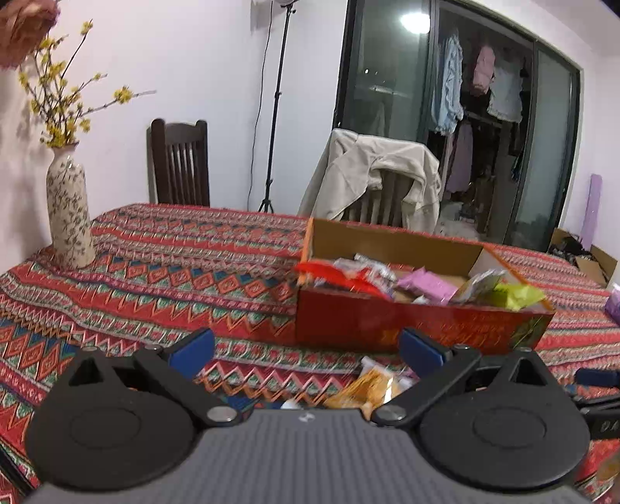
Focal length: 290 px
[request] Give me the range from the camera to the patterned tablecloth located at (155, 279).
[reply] That's 364 mm.
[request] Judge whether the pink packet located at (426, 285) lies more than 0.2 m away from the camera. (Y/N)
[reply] Y
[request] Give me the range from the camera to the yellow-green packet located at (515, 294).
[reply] 273 mm, roughly.
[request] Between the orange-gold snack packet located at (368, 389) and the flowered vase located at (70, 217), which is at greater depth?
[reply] The flowered vase is the more distant one.
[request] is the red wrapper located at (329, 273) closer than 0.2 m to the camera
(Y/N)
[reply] N
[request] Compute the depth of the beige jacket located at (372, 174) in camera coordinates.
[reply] 1175 mm.
